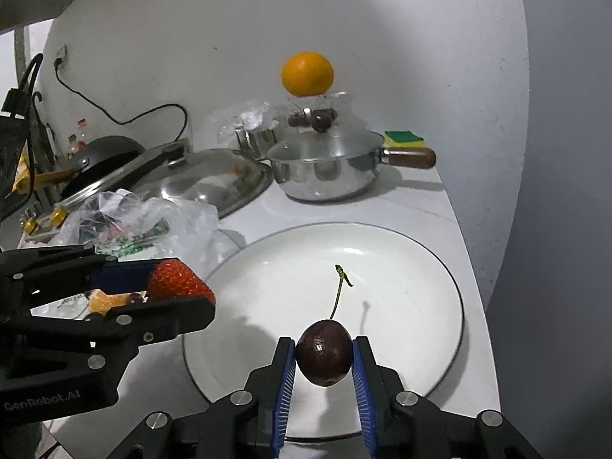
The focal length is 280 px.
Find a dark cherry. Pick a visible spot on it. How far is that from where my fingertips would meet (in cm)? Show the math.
Where the fingertips would meet: pixel (324, 347), depth ≈ 12.9 cm
Dark cherry: pixel (325, 343), depth ≈ 11.2 cm
Forward = object depth - fingertip depth = 11.2 - 12.9 = -1.7 cm
Right of the fingertips ≈ 0.0 cm
Down from the fingertips ≈ -0.6 cm
Straight-line distance = √(forward² + right² + down²) = √((-1.7)² + 0.0² + (-0.6)²) = 1.8 cm
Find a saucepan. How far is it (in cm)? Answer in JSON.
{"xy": [314, 167], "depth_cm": 32.1}
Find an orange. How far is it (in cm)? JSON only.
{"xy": [307, 74], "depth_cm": 39.7}
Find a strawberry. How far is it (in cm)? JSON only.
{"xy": [171, 279], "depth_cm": 13.1}
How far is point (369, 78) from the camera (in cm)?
50.6
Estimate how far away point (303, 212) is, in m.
0.352
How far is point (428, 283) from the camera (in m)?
0.192
